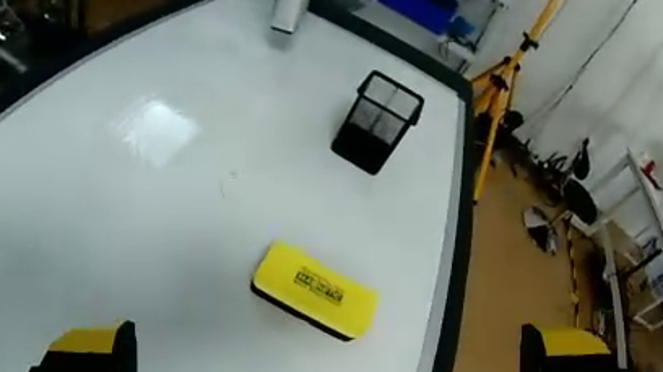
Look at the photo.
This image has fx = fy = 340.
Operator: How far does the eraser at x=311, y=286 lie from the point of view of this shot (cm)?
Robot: 29 cm.
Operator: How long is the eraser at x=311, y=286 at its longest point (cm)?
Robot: Maybe 11 cm.
